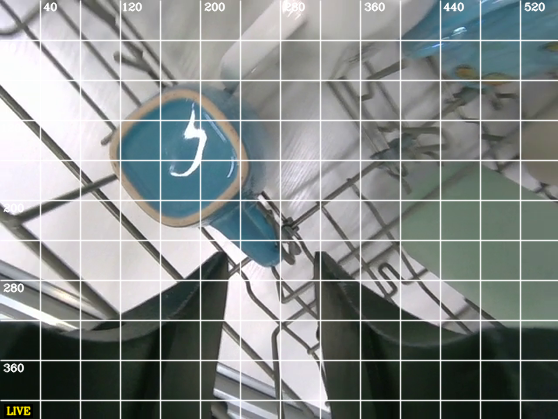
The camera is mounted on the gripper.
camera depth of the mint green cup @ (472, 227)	21 centimeters.
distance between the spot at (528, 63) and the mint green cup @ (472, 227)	10 centimeters.
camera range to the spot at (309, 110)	27 centimeters.
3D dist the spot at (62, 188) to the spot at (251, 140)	22 centimeters.
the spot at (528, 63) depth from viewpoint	19 centimeters.
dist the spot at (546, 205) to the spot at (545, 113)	8 centimeters.
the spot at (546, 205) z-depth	19 centimeters.
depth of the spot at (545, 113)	23 centimeters.
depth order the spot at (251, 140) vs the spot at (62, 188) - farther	The spot at (62, 188).
